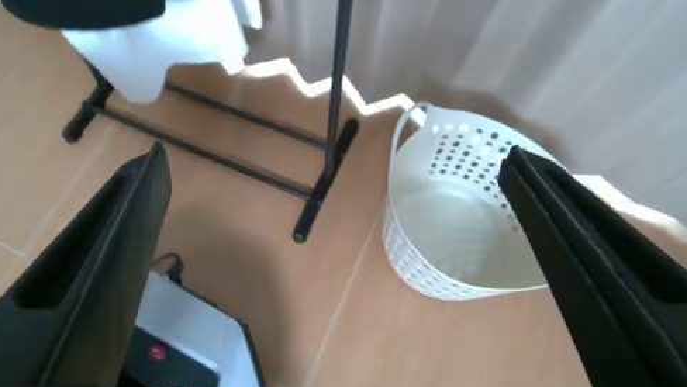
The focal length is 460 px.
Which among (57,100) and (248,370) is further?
(57,100)

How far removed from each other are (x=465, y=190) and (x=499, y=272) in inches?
10.40

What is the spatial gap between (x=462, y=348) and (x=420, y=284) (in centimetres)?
20.9

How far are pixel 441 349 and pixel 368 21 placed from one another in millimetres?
845

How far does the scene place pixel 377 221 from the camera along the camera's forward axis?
1.32 metres

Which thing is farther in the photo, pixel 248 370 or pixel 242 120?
pixel 242 120

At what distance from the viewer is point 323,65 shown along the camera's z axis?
1.32 meters

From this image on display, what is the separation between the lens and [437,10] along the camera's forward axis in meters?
1.02

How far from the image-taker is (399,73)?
1249 millimetres

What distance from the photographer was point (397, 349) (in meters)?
1.19

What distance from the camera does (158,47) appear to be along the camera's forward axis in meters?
0.99

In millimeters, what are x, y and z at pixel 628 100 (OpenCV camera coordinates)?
(640, -211, 1076)

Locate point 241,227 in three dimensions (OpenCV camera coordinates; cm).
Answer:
(-28.6, 9.2, 124.6)

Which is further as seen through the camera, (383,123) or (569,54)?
(383,123)

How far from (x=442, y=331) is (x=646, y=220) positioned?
74.1 centimetres

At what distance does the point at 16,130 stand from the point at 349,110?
3.267ft

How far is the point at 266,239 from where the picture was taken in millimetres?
1246

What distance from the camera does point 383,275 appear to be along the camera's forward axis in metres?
1.26

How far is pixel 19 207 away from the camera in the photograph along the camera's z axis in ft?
3.77

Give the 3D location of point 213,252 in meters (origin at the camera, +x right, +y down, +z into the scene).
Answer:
(-0.354, 0.158, 1.205)

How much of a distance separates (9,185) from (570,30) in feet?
4.69
